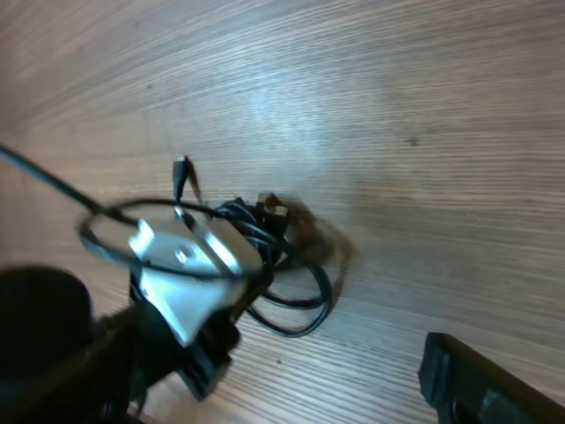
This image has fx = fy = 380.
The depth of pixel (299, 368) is 37.0 cm.
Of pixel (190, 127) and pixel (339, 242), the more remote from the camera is pixel (190, 127).
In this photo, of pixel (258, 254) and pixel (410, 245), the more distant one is pixel (410, 245).
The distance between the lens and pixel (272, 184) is 34.5 cm.
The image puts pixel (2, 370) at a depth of 14.6 cm.
